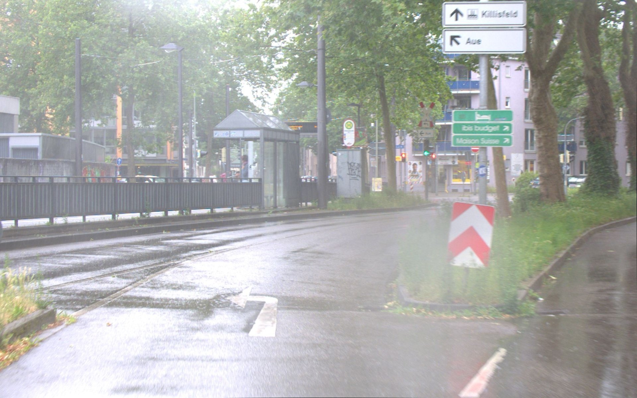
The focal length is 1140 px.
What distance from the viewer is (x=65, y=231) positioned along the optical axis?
2342 cm

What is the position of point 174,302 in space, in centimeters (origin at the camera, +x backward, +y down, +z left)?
(-1356, 128, 169)

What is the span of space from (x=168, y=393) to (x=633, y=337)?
685cm

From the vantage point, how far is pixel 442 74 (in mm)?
18906

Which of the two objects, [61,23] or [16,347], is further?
[61,23]

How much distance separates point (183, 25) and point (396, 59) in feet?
152

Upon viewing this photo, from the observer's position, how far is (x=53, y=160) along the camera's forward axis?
4099cm

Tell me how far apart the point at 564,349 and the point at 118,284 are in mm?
6066

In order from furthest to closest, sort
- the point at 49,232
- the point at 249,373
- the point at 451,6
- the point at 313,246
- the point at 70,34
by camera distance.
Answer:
the point at 70,34, the point at 49,232, the point at 451,6, the point at 313,246, the point at 249,373

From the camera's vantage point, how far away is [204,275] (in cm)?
1705

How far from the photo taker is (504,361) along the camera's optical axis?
43.9ft

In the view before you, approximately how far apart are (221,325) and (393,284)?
260 cm

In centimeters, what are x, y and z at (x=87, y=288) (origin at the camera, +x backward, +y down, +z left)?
(-1509, 123, 304)

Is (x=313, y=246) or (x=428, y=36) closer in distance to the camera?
(x=313, y=246)

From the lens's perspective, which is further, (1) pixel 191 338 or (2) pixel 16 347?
(1) pixel 191 338

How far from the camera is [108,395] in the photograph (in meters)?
8.00

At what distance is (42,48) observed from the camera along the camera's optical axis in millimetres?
71897

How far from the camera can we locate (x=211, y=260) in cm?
1933

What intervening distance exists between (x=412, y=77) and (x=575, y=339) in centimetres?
695

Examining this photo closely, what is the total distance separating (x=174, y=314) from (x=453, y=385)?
343 centimetres

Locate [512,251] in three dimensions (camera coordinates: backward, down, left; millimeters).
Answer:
(-13486, 666, -2330)

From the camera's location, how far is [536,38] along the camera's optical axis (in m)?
18.7

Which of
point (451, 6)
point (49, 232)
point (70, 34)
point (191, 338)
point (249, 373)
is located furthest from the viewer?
point (70, 34)
